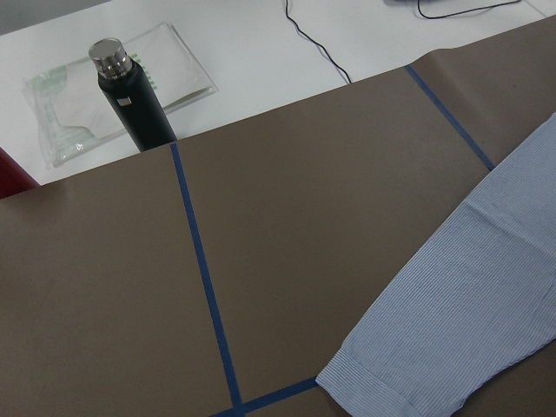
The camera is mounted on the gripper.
> Depth estimate for point <219, 49>, please.
Close to 91.4 cm.
> From the viewpoint of this shot, is point <43, 103> under 40 cm away? Write 1 for yes and 0 for no.
0
> What's the depth to point <28, 347>?
That's 48.0 cm.
> Which is farther out, point <473, 318> or point <441, 157>?
Looks like point <441, 157>.
> How far is point <392, 84> from where the picture was taken?
It's about 64.4 cm away.
> Depth of point <194, 363> from the viewer?
About 44.9 cm.
